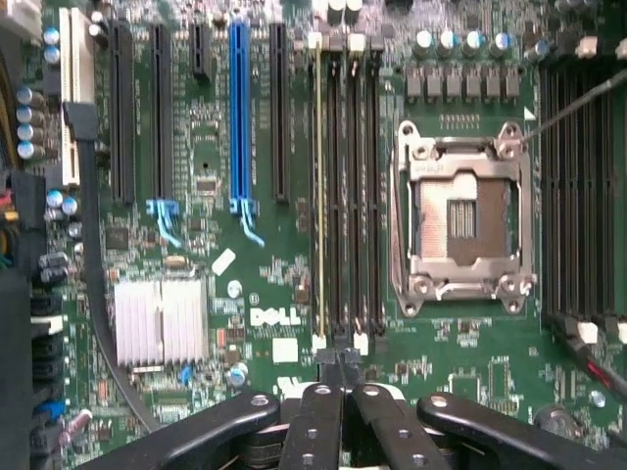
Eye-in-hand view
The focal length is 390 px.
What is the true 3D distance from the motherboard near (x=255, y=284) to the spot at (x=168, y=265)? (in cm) 4.6 cm
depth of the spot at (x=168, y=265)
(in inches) 7.9 in
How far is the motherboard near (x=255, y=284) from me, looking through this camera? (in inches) 8.0 in
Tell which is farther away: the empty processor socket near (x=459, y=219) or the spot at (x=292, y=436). the empty processor socket near (x=459, y=219)
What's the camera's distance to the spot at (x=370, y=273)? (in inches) 7.9 in
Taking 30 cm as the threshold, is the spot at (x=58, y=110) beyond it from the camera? no
